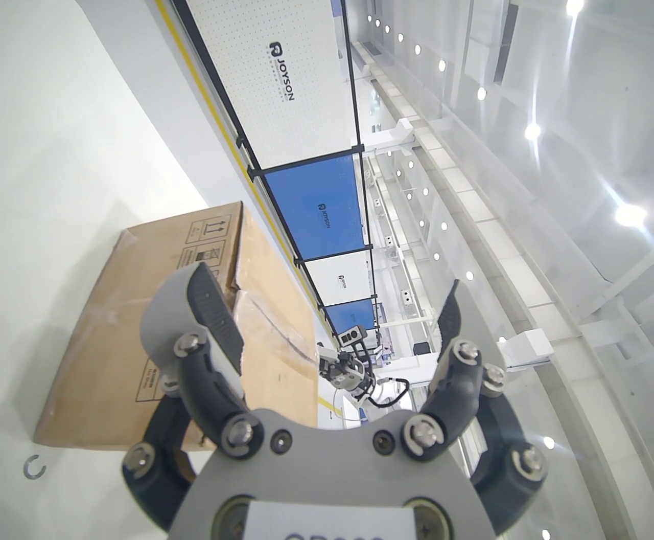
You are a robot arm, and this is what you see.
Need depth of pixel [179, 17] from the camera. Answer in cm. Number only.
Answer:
150
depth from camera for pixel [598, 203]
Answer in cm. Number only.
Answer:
447
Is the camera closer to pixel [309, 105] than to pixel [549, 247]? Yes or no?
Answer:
Yes
